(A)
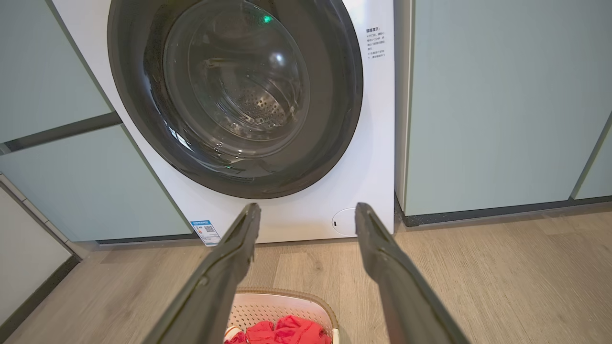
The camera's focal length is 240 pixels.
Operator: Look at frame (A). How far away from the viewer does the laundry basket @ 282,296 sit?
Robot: 18.1 inches.
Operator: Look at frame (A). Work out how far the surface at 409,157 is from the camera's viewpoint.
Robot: 21.5 inches.
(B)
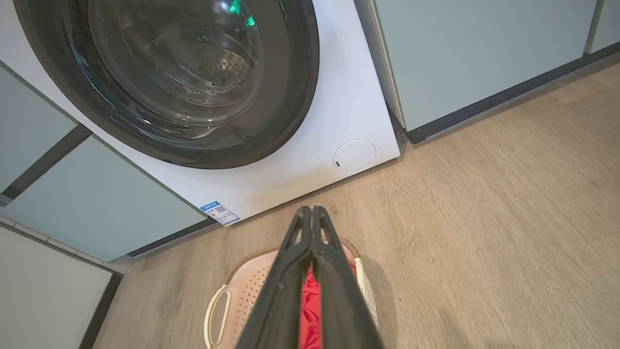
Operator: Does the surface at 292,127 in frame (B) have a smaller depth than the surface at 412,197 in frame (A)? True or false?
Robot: True.
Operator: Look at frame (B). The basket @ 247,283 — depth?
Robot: 19.8 inches.
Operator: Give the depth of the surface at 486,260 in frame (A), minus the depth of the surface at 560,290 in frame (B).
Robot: 8.9 inches.
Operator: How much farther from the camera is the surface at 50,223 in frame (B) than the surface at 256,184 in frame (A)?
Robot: 7.0 inches.
